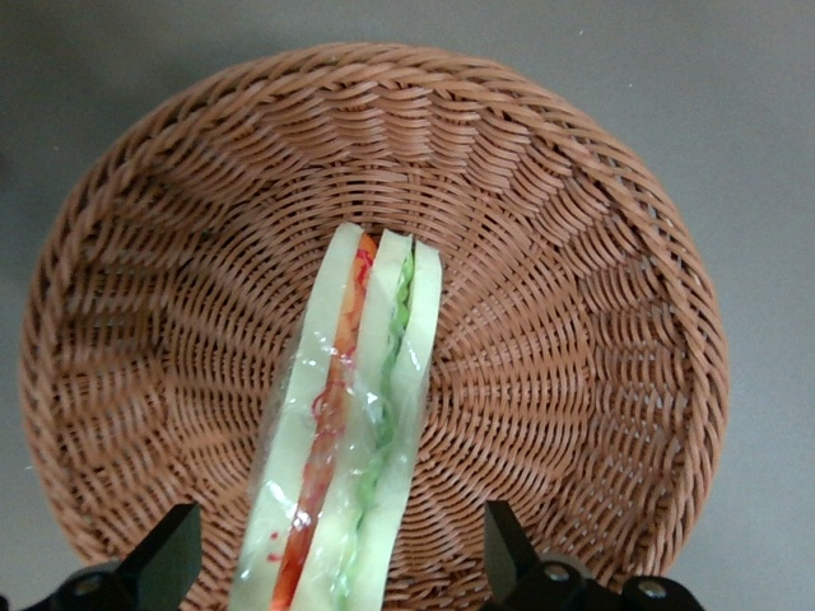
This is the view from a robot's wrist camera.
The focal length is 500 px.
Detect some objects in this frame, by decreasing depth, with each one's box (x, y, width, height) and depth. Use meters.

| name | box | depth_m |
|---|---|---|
| brown wicker basket | [22, 45, 705, 565] | 0.242 |
| wrapped sandwich | [229, 224, 213, 387] | 0.165 |

